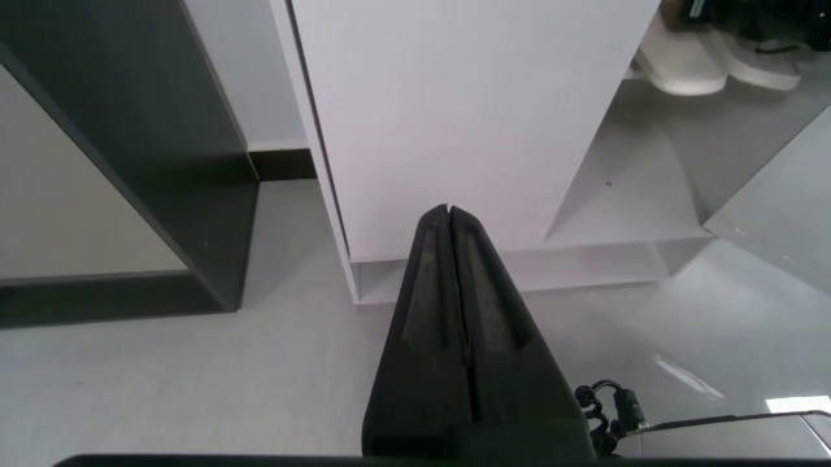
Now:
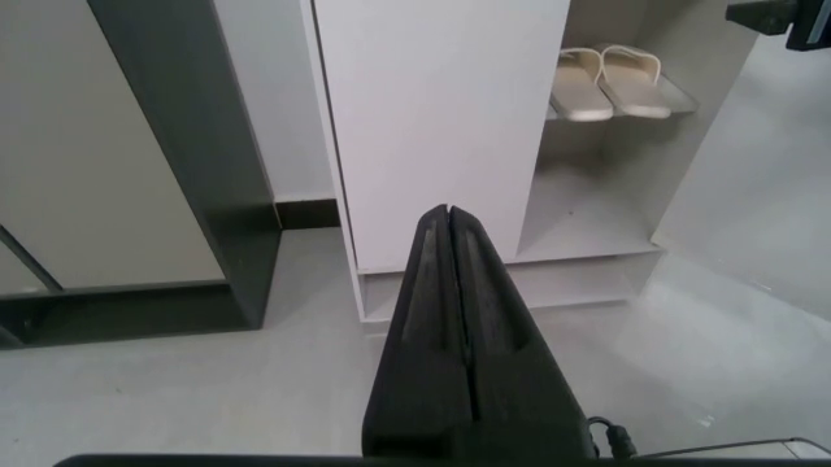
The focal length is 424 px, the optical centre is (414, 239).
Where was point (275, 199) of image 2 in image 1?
[249, 147]
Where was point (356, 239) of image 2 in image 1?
[346, 228]
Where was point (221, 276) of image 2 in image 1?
[181, 267]
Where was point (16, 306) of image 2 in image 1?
out of view
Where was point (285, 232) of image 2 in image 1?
[263, 185]
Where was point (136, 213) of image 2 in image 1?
[53, 202]
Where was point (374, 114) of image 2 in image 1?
[372, 82]
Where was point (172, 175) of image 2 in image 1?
[88, 159]
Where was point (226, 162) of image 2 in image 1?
[175, 119]
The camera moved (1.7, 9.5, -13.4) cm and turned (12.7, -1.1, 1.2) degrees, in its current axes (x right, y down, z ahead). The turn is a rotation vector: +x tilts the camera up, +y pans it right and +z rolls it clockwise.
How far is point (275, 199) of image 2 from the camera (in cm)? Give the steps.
Match in image 1: (249, 147)
Lens distortion: small
With the camera's turn undone = (249, 147) rotated by (-12.7, 1.1, -1.2) degrees = (261, 246)
Parallax in y = 246 - 199 = 47 px
Pixels from centre = 246 - 239 = 7 px
Depth = (focal length * move down - pixels from centre * move ahead) / parallax = (424 * 9.5 - 7 * (-13.4)) / 47 = (4028 - (-93.8)) / 47 = 4121.8 / 47 = 87.7 cm
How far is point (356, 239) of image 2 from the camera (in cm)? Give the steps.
Match in image 1: (346, 228)
Lens distortion: small
With the camera's turn undone = (346, 228) rotated by (-12.7, 1.1, -1.2) degrees = (354, 324)
Parallax in y = 324 - 239 = 85 px
Pixels from centre = 324 - 239 = 85 px
Depth = (focal length * move down - pixels from centre * move ahead) / parallax = (424 * 9.5 - 85 * (-13.4)) / 85 = (4028 - (-1139)) / 85 = 5167 / 85 = 60.8 cm
